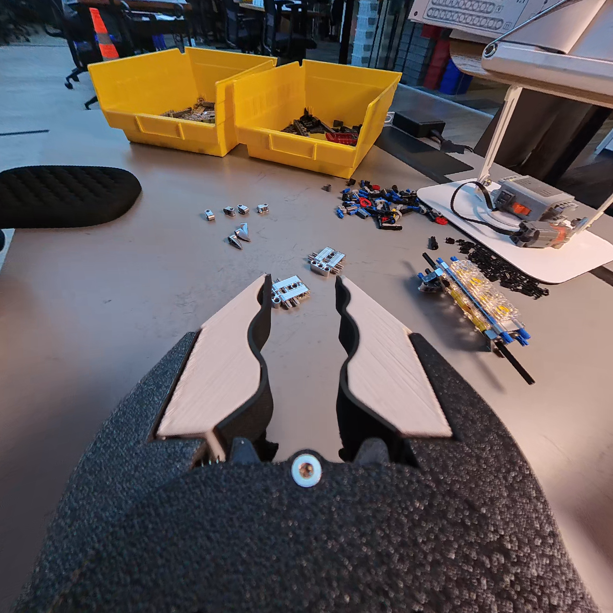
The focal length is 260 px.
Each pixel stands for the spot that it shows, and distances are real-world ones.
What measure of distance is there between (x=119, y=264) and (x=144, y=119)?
306 mm

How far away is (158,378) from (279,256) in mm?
227

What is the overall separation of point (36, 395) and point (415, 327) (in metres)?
0.295

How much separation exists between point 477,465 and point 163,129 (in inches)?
22.04

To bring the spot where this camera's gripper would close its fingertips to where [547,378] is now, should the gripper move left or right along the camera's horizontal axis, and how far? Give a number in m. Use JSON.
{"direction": "right", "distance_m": 0.195}

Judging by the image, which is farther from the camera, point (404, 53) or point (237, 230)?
point (404, 53)

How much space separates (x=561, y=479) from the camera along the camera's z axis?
163mm

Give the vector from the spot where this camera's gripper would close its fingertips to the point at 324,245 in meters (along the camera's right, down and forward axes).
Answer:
(0.022, -0.059, 0.155)

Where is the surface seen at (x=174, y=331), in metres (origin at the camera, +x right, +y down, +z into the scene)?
(-0.112, 0.021, 0.219)

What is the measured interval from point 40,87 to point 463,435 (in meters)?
4.776

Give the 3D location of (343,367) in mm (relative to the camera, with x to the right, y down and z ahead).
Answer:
(12, 19, 82)

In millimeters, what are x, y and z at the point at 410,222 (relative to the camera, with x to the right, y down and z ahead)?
(141, -114, 349)

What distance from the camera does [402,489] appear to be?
0.049 meters

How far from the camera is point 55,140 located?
455 mm

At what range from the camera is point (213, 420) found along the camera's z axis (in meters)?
0.065

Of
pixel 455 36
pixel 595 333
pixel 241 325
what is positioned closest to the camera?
pixel 241 325

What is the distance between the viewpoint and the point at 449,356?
0.217m

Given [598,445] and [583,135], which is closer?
[598,445]

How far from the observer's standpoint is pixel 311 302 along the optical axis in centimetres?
24.8

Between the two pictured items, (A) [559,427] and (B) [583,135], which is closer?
(A) [559,427]

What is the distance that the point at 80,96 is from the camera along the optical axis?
2.741 meters

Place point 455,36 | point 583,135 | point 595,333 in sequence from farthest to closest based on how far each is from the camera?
1. point 583,135
2. point 455,36
3. point 595,333

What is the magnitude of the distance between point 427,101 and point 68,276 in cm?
494.1

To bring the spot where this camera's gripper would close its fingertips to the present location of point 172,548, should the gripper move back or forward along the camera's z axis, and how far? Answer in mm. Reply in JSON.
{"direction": "back", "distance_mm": 111}

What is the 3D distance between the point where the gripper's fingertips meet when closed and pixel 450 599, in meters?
0.130

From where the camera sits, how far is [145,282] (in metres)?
0.253

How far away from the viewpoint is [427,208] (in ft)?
1.228
